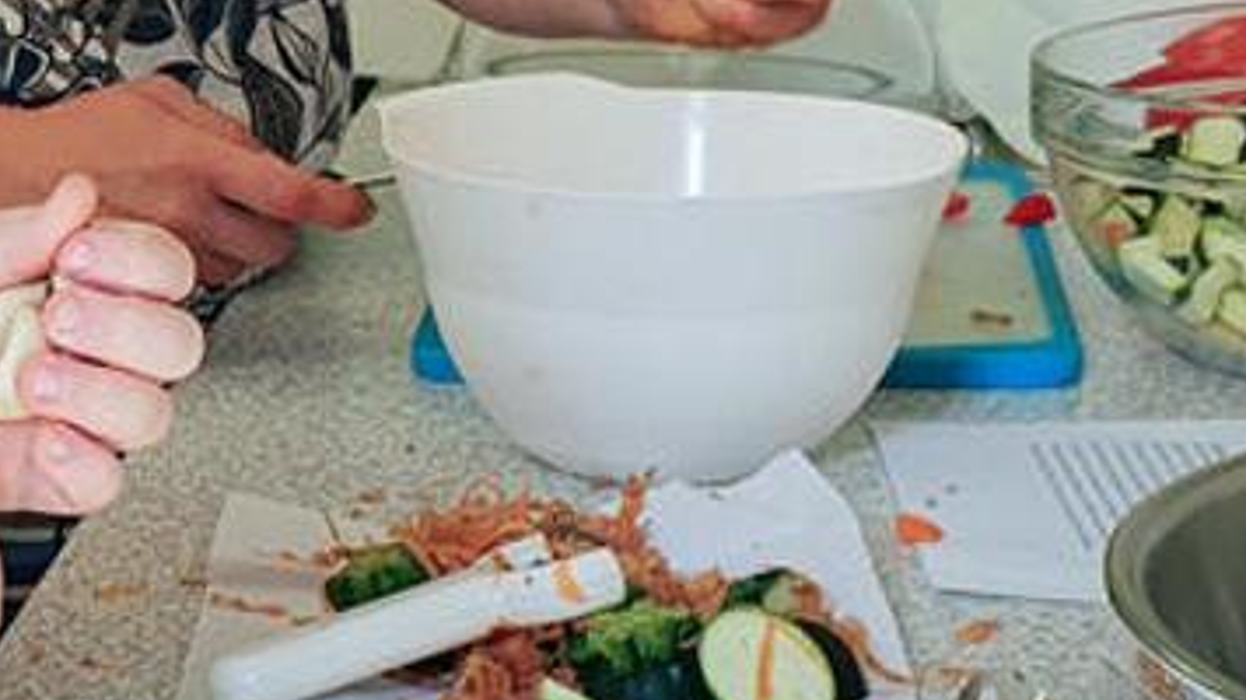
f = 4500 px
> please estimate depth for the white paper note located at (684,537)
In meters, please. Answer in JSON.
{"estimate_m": 1.50}
